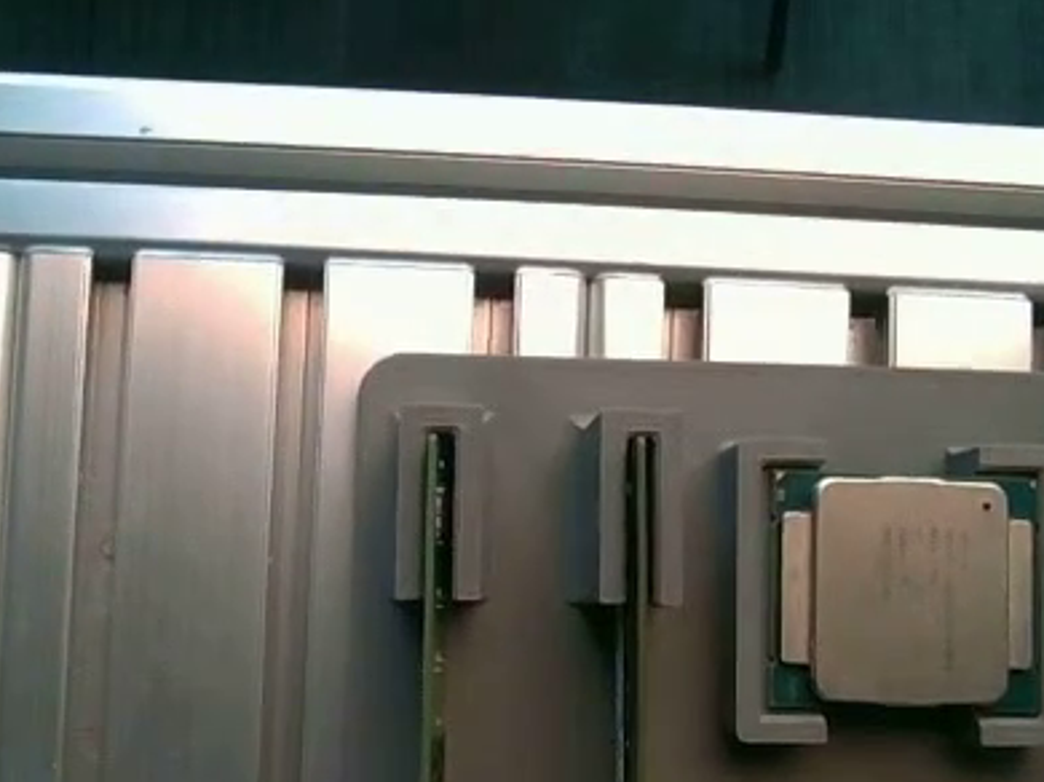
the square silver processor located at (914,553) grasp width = 1.5 inches.
